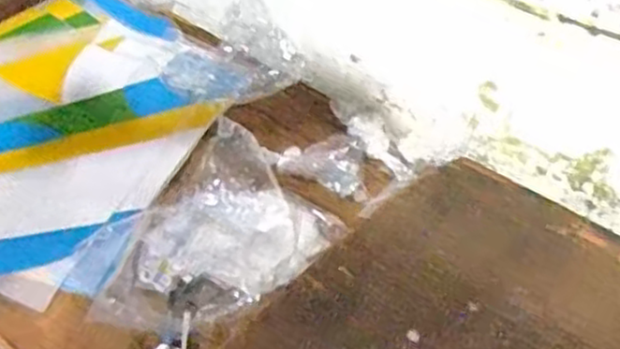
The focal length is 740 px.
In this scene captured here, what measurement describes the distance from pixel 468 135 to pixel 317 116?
23.9 cm

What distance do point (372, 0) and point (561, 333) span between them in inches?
19.90

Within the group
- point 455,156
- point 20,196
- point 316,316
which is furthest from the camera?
point 455,156

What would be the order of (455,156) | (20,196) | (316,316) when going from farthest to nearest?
(455,156), (20,196), (316,316)

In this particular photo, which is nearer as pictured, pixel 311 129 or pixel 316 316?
pixel 316 316

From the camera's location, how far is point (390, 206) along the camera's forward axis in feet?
3.116

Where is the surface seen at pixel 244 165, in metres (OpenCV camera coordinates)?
(-0.085, -0.012, 0.963)

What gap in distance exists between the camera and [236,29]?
46.95 inches

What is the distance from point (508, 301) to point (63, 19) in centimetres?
82.7

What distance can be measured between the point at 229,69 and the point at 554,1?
0.487 meters

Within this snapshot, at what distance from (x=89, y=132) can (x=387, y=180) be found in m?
0.436

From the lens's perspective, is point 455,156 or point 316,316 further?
point 455,156

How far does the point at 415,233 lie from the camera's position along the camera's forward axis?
2.999 ft

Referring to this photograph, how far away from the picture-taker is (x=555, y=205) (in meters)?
1.007

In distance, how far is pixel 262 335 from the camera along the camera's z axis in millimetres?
801

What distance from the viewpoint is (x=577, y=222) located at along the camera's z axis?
974 mm

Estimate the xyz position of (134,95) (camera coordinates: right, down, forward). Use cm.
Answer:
(-27.0, -12.1, 112.1)

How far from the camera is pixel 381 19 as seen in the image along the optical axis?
41.23 inches

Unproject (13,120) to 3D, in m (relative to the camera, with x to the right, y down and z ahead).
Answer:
(-0.436, -0.080, 1.068)

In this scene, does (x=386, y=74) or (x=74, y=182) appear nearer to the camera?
(x=74, y=182)

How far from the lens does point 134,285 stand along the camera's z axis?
0.871 metres

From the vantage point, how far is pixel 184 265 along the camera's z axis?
0.897 meters

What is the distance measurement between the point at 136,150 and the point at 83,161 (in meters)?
0.073
